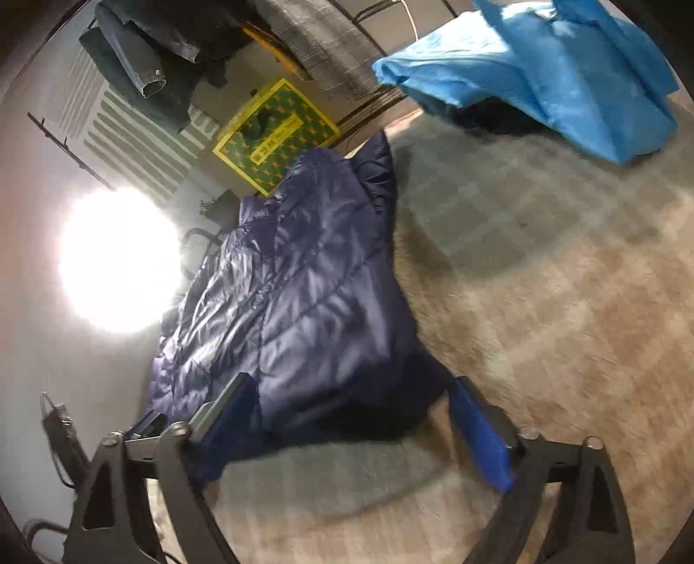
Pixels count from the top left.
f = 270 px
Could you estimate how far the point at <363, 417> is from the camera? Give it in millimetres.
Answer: About 132 millimetres.
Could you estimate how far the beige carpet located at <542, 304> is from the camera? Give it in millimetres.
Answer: About 99 millimetres.
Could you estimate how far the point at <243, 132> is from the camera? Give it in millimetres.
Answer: About 664 millimetres.
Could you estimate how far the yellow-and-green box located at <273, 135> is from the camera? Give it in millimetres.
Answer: About 687 millimetres.
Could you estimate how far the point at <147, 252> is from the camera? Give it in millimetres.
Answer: About 530 millimetres.
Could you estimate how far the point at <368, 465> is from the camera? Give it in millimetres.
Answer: About 114 millimetres.
